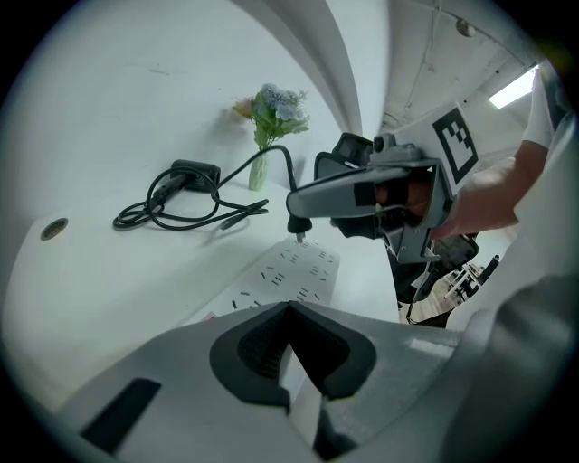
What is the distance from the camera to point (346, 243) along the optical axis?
34.1 cm

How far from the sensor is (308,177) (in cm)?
112.5

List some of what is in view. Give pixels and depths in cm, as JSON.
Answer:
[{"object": "power strip", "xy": [295, 269], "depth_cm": 15.7}, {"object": "plug", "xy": [297, 224], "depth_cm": 13.6}]

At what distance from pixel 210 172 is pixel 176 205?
0.118m

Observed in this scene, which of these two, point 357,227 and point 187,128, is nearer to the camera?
point 357,227

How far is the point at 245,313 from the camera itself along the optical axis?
0.087m

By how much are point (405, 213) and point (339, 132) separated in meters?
1.550

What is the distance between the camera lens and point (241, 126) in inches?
15.69

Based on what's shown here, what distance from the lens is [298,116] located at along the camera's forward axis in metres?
0.293

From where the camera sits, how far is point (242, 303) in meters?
0.100

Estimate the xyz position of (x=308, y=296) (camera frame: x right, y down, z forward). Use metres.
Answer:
(0.019, 0.066, 0.128)

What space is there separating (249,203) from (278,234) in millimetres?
139

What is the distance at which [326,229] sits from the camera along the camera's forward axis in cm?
37.3

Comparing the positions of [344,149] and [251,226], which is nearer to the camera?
[251,226]

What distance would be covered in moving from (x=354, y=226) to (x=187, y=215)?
28.1 centimetres

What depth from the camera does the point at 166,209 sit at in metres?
0.211

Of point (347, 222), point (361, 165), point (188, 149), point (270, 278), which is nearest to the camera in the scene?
point (270, 278)

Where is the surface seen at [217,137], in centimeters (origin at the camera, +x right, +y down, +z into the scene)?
(-22.9, -30.0, 35.6)
